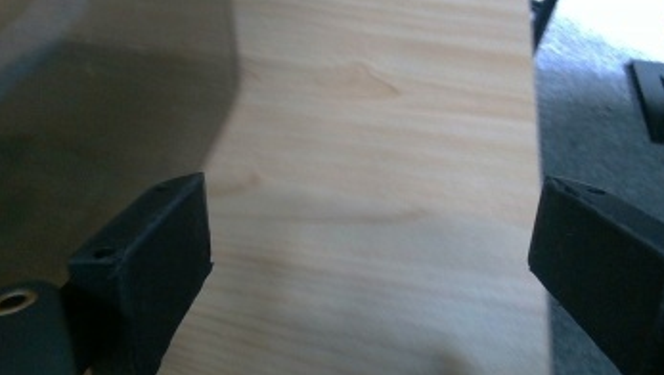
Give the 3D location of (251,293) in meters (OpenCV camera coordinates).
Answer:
(-0.026, 0.035, 0.137)

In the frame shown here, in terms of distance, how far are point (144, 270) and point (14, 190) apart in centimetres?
13.6

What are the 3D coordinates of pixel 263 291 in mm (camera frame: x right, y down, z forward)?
(-23, 34, 137)

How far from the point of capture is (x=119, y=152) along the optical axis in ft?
0.564

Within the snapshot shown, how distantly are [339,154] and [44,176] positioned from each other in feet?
0.389

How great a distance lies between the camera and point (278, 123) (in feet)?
0.592

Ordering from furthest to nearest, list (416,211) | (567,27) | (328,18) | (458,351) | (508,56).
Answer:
(567,27), (328,18), (508,56), (416,211), (458,351)

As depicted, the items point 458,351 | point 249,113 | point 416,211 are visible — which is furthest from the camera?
point 249,113

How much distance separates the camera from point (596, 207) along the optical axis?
73mm

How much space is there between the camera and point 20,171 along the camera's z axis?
0.166 m

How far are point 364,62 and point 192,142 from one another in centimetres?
9.1

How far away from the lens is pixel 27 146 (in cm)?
17.4

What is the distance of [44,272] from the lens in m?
0.134

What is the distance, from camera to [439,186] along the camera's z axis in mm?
161

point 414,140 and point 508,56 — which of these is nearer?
point 414,140

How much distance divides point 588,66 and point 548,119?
0.859 ft

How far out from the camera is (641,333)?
0.064m

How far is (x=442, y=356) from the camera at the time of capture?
0.125 meters

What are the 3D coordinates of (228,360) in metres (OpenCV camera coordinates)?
(-0.031, 0.052, 0.125)

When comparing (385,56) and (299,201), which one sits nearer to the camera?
(299,201)

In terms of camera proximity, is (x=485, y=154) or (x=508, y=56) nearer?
(x=485, y=154)

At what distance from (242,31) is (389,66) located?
0.268 feet

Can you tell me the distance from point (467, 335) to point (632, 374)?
0.065 meters
